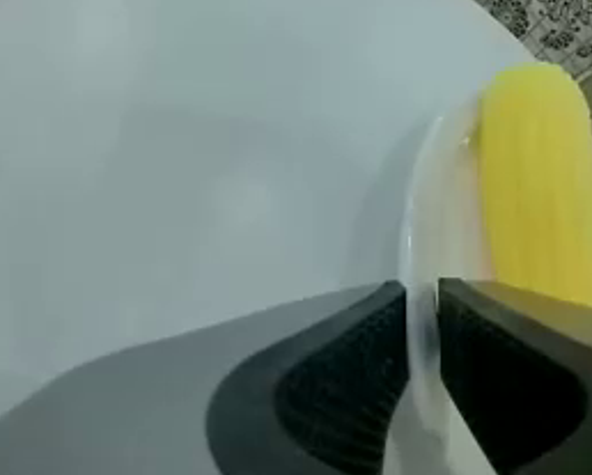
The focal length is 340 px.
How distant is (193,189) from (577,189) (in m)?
0.147

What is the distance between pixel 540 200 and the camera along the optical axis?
4.67 inches

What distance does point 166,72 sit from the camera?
112 mm

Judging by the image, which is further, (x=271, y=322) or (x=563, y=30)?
(x=563, y=30)

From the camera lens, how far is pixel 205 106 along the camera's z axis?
117 millimetres

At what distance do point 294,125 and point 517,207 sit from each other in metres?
0.096

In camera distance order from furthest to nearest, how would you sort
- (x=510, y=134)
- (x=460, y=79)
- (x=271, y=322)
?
(x=460, y=79), (x=510, y=134), (x=271, y=322)

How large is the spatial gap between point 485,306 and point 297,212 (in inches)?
2.74

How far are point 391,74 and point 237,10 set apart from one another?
0.258ft

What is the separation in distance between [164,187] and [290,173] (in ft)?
0.140

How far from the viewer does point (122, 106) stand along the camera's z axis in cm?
10.7

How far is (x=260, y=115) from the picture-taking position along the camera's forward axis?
0.125m

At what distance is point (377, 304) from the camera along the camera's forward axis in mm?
103

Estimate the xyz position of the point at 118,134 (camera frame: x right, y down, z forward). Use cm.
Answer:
(-5.6, -2.8, 10.6)

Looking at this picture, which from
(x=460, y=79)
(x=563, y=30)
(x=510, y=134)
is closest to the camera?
(x=510, y=134)

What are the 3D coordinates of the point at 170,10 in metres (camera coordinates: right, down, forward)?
(-0.051, -0.077, 0.113)

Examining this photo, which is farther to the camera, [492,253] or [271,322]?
[492,253]

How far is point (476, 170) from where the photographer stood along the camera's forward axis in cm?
13.1

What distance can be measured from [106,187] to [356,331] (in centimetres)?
8.0

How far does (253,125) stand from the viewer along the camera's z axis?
0.405ft

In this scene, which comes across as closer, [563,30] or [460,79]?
[460,79]

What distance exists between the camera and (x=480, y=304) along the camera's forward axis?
0.297ft

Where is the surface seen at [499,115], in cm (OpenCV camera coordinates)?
(8.3, -4.7, 12.0)
